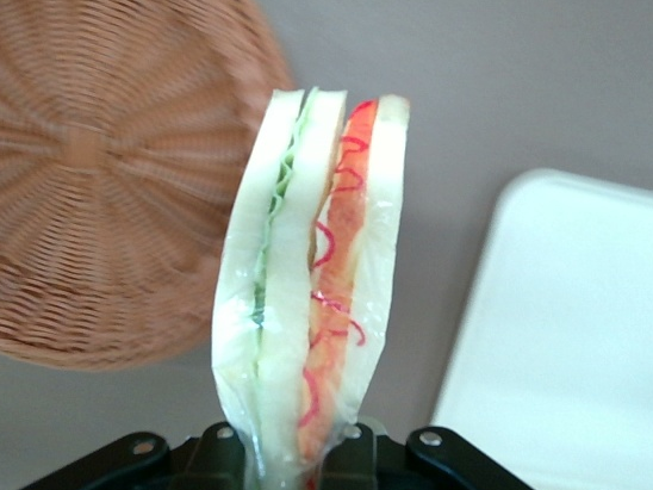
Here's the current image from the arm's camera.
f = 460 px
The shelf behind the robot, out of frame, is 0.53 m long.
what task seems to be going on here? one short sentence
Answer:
The gripper is holding a wrapped sandwich above a table, likely to pick or place it.
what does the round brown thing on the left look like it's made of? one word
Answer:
Wicker
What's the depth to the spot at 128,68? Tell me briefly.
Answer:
Looks like 12.2 in.
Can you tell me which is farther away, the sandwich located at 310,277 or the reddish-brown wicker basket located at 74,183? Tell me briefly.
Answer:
The farther one is the reddish-brown wicker basket.
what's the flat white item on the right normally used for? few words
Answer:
holding or carrying items
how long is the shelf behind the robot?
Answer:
0.53 m
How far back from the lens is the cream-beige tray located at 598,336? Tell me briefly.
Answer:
14.4 in or so.
